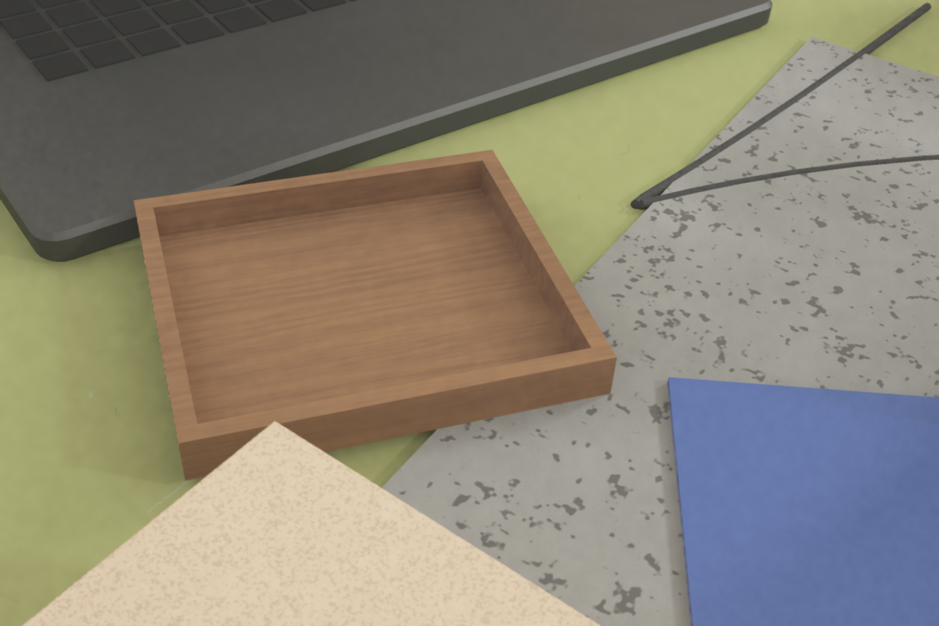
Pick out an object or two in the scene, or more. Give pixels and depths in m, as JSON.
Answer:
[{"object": "tray", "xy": [361, 307], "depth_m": 0.359}]

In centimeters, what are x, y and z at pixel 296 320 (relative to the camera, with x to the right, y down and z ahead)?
(-5.2, 0.2, 35.3)

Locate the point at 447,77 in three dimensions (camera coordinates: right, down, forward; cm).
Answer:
(-0.8, -9.2, 45.5)

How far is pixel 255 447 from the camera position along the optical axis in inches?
9.27

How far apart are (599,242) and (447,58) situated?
116 mm

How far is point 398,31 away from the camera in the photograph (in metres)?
0.481

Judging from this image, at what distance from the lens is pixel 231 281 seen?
36.5 cm

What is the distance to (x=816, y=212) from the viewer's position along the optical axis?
0.414 m

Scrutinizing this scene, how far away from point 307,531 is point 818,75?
35.1 cm

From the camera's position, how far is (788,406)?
0.336m

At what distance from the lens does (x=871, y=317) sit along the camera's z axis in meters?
0.372

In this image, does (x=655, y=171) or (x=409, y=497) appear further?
(x=655, y=171)

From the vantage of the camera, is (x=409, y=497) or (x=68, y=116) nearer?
(x=409, y=497)

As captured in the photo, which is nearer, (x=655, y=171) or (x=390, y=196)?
(x=390, y=196)

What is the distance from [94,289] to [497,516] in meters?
0.154

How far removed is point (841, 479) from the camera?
0.316 meters

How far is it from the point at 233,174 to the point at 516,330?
0.118 metres

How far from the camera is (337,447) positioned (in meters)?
0.318
